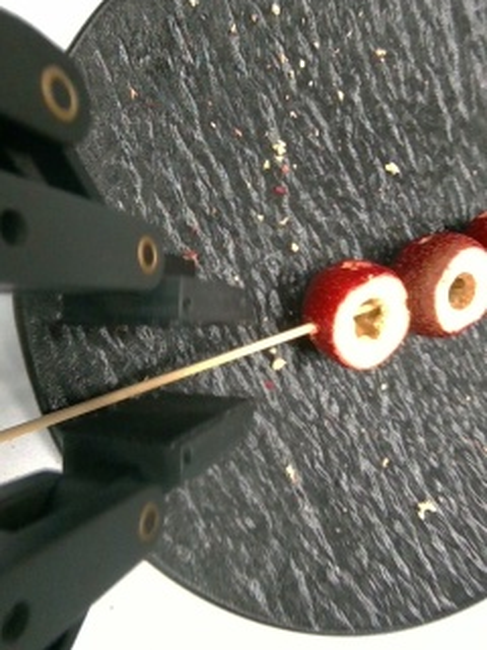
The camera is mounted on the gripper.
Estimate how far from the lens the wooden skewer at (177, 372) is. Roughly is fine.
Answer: about 93 millimetres
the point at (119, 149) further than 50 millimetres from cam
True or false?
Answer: true
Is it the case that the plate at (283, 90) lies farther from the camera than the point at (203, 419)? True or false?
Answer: true
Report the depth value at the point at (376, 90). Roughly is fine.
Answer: about 134 millimetres
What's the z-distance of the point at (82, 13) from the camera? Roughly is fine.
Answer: about 121 millimetres
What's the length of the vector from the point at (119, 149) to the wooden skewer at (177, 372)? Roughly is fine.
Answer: about 58 millimetres
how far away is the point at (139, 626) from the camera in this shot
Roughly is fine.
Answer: about 129 millimetres
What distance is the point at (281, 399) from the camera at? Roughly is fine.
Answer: about 129 millimetres
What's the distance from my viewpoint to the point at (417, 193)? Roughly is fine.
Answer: about 143 millimetres
